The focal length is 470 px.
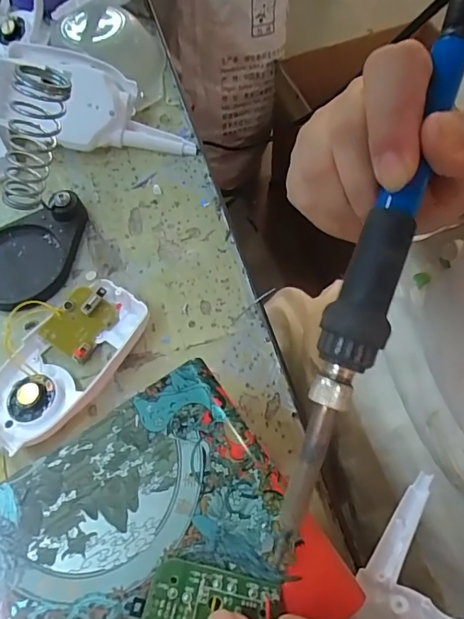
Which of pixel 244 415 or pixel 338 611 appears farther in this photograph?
pixel 244 415

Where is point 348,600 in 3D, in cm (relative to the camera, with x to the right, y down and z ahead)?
(4.0, 9.8, 16.4)

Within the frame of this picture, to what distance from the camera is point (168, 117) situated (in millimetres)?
393

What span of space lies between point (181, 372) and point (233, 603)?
83 millimetres

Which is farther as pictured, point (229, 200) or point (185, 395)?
point (229, 200)

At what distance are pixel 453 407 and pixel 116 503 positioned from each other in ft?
0.579

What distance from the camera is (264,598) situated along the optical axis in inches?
6.34

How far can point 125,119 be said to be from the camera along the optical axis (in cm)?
36.5

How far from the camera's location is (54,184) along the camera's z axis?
368 millimetres

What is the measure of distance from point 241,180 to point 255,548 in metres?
1.016

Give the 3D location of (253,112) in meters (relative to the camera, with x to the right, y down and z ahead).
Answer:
(0.047, -0.419, 0.975)

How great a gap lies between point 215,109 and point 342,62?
0.275 meters

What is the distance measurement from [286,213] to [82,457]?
1.051 metres

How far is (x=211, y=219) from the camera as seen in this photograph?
0.344 metres

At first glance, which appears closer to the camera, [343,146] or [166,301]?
[343,146]

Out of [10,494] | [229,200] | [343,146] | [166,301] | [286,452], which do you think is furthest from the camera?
[229,200]

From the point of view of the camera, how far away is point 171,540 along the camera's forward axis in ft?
0.564

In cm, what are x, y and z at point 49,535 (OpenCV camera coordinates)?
(-6.5, 8.1, 17.4)

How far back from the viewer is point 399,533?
216 mm

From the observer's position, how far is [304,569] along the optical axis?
0.168 m

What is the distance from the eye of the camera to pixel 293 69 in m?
0.884

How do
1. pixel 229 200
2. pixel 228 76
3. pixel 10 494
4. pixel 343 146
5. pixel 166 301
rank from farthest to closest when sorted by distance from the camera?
pixel 229 200
pixel 228 76
pixel 166 301
pixel 10 494
pixel 343 146

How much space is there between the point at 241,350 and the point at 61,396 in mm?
111
